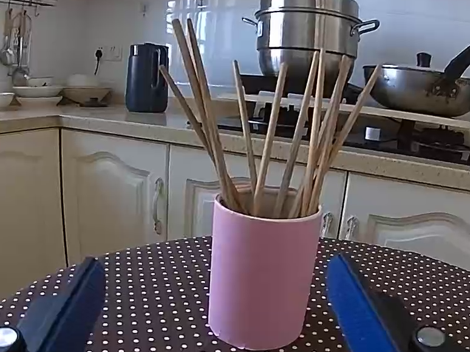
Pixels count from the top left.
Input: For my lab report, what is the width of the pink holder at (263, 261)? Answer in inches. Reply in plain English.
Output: Measured across, the pink holder at (263, 261) comes to 3 in.
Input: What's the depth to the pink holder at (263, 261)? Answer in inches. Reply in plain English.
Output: From the lens, the pink holder at (263, 261) is about 10 in away.
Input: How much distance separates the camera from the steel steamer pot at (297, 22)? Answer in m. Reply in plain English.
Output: The camera is separated from the steel steamer pot at (297, 22) by 0.86 m.
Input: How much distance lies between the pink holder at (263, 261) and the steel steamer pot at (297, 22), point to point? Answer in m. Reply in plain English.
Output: In the real scene, the pink holder at (263, 261) and the steel steamer pot at (297, 22) are separated by 0.76 m, point to point.
